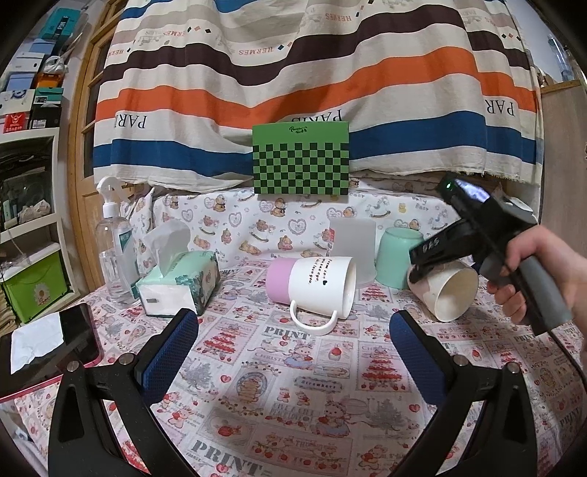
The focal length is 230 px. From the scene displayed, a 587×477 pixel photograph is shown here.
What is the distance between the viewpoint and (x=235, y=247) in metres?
0.474

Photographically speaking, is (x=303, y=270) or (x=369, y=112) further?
(x=369, y=112)

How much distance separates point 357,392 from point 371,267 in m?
0.241

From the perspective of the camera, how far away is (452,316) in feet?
0.833

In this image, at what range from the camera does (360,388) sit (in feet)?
0.561

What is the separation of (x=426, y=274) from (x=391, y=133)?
0.957 feet

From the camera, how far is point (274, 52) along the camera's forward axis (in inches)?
15.96

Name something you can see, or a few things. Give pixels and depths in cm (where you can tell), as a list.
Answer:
- green checkered box (301, 161): 37.9 cm
- spray bottle (114, 250): 26.9 cm
- phone (76, 333)
- tissue box (180, 283): 26.7 cm

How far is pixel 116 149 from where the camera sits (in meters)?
0.392

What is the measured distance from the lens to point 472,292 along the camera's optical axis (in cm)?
24.0

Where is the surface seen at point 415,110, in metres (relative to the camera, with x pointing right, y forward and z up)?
(0.240, 0.335, 0.262)

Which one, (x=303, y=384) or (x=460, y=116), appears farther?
(x=460, y=116)

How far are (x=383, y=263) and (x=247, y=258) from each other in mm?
278

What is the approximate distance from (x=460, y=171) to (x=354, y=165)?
23.6cm

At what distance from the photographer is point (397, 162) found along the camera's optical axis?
398 mm

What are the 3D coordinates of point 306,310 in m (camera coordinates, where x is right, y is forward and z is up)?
(0.020, 0.301, -0.090)

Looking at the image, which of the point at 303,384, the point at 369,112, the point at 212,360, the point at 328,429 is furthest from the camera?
the point at 369,112

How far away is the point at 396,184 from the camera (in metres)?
0.478
